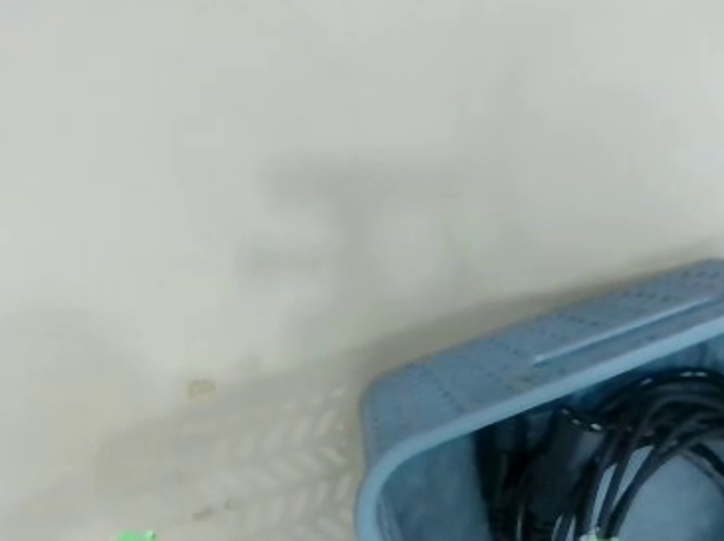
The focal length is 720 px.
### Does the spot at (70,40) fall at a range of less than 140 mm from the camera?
nope

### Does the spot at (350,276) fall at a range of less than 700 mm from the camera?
yep

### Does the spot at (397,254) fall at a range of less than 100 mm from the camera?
nope

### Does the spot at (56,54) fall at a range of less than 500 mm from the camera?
yep

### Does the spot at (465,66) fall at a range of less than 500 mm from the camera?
yep

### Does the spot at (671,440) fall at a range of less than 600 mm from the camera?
yep

